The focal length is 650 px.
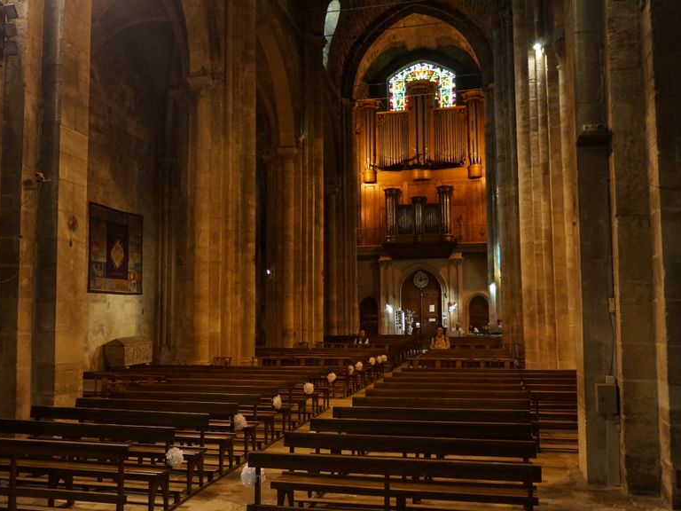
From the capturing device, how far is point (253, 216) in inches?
696

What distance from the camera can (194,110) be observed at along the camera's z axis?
16346 mm

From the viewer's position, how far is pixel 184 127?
1697cm

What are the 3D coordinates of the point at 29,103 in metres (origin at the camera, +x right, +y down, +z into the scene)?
(-4.02, -1.97, 8.26)

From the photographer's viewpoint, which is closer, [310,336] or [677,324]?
[677,324]

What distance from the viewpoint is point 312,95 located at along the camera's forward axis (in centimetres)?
2576

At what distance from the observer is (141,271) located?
20.3 metres

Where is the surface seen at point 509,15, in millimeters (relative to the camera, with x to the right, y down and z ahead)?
(5327, -7581, 20785)

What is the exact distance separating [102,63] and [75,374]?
12.7 meters

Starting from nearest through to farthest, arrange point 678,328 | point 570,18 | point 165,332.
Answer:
point 678,328, point 570,18, point 165,332

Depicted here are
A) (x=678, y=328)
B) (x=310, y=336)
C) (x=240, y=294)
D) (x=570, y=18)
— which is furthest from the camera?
(x=310, y=336)

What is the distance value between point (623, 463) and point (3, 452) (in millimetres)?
5202

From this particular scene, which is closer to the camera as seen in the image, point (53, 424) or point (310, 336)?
point (53, 424)

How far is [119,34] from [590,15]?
15.8 m

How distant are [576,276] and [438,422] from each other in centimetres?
234

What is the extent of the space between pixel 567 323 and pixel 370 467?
8.77 meters

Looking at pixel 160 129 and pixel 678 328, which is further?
pixel 160 129

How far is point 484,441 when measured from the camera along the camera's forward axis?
5.02 metres

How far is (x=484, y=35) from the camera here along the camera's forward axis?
30726mm

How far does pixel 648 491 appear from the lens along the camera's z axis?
587 centimetres

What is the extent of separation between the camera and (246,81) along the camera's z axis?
17.4m

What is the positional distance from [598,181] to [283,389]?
17.7 feet

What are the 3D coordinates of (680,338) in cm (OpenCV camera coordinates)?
(281, 69, 549)
